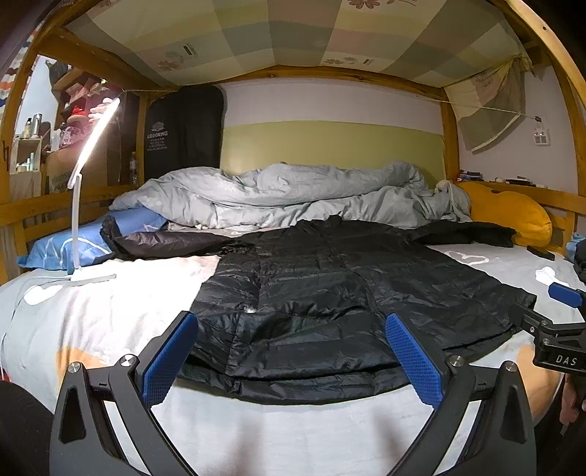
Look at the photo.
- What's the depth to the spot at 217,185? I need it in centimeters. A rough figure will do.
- 89 centimeters
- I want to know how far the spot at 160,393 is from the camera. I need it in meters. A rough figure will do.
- 0.06 meters
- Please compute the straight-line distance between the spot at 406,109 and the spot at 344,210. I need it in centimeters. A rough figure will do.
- 98 centimeters
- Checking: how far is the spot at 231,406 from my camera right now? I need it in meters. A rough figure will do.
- 0.16 meters
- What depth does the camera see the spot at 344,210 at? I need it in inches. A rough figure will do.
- 34 inches
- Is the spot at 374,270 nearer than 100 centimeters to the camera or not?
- Yes
